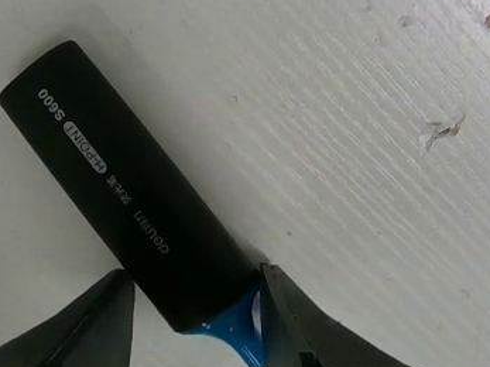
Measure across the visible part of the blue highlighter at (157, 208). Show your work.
Actual size ≈ 2.6 cm
Opposite edges: (109, 248), (190, 183)
Apparent size = √((190 − 109)² + (248 − 183)²) = 104 px
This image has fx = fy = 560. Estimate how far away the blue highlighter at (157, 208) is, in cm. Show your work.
Distance from the camera = focal length × actual size / apparent size = 560 × 2.6 / 104 = 14.0 cm
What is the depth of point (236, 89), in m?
0.134
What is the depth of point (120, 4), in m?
0.129
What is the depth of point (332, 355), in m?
0.086
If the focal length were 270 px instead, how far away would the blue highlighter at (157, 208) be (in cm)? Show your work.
Distance from the camera = focal length × actual size / apparent size = 270 × 2.6 / 104 = 6.8 cm
